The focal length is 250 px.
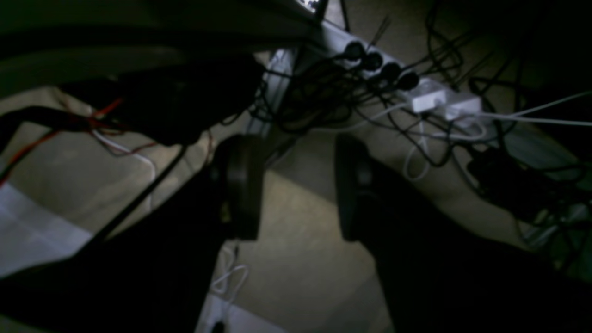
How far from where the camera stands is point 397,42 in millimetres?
465

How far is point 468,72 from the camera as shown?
0.454 m

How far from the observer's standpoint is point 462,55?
443 millimetres

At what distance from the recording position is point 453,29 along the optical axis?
42.9 cm

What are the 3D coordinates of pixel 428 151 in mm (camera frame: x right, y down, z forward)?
(292, -35, 561)

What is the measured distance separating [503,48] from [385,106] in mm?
208

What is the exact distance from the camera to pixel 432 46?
449 mm

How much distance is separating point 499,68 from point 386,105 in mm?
194

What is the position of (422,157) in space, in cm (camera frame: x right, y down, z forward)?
(28.2, -2.0, 57.0)

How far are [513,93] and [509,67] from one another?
4.7 cm

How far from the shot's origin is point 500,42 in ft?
1.378

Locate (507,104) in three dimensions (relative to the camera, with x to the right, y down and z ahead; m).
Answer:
(0.387, -0.114, 0.461)

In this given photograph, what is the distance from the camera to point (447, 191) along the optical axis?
592 mm

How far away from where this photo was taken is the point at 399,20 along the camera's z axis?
44.8cm

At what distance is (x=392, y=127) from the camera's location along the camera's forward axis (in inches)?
21.77
